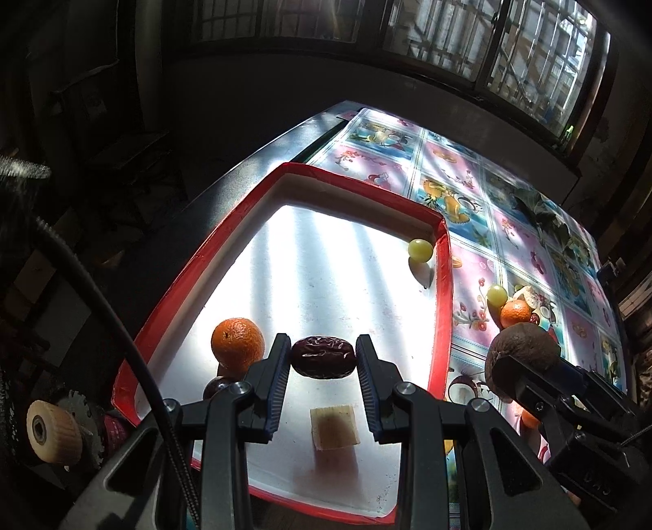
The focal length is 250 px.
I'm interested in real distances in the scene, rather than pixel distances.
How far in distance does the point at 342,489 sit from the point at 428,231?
26.6 centimetres

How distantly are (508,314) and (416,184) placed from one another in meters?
0.23

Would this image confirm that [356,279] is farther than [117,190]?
No

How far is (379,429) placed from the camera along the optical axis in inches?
2.65

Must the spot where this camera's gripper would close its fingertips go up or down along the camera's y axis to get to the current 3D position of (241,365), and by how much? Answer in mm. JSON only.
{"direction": "down", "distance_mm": 22}

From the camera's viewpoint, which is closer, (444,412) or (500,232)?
(444,412)

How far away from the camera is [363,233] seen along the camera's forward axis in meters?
0.26

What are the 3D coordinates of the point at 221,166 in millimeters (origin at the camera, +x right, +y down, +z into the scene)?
(-722, -770, 1554)

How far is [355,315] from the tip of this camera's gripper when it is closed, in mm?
77

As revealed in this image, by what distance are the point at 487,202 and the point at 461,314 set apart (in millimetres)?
269

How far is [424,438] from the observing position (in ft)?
0.18

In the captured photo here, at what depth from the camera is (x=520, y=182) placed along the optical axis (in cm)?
44.3

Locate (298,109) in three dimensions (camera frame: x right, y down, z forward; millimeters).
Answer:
(-139, -938, 1189)

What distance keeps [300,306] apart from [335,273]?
46 millimetres

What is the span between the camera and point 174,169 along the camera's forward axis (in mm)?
1176

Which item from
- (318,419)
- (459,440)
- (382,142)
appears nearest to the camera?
(459,440)

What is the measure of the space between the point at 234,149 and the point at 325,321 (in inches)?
66.86

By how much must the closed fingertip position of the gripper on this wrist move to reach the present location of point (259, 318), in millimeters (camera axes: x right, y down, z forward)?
(-49, -2, 58)

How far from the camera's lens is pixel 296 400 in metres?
0.16

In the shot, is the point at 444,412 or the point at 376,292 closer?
the point at 444,412

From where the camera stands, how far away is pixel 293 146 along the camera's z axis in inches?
13.90

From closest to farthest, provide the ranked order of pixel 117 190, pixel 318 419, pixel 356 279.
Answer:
1. pixel 318 419
2. pixel 356 279
3. pixel 117 190

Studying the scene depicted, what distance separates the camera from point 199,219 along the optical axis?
240 millimetres

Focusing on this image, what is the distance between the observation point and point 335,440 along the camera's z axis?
0.12 metres

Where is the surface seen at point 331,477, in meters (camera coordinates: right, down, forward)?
(0.005, 0.133, 0.127)

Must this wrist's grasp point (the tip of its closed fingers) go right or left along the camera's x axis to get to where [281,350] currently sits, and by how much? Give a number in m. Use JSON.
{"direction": "left", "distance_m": 0.018}
